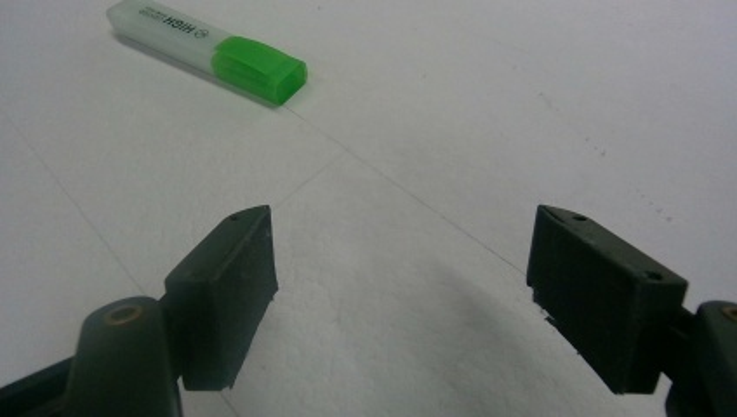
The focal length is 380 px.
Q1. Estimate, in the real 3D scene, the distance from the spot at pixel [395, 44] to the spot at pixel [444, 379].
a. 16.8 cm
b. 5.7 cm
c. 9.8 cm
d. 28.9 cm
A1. a

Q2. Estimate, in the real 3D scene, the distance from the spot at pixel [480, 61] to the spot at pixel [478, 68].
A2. 0.6 cm

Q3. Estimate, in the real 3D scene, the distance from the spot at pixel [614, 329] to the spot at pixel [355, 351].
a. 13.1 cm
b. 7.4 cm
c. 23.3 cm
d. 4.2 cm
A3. b

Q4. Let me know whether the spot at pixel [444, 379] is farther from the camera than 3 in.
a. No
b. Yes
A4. b

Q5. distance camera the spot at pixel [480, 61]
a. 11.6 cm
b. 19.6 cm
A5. b

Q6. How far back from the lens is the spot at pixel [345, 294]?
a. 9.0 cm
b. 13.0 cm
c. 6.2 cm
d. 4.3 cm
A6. b

